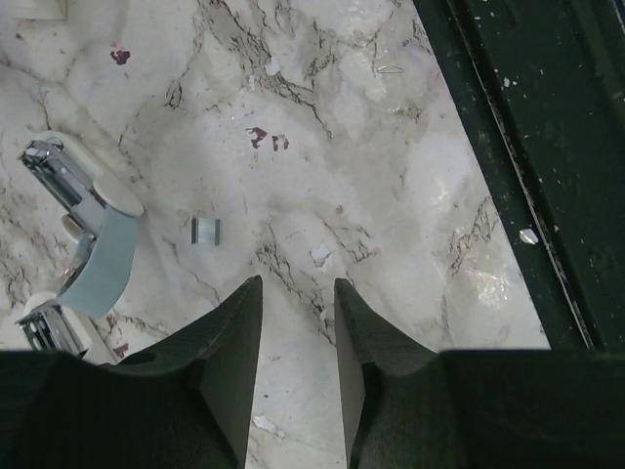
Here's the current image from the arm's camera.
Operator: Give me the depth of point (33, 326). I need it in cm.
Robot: 18.7
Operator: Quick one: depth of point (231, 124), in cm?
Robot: 19.0
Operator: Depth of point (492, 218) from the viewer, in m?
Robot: 0.187
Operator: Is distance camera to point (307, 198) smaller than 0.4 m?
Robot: Yes
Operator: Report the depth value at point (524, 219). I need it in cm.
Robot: 19.1
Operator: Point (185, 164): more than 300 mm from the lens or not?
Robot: No
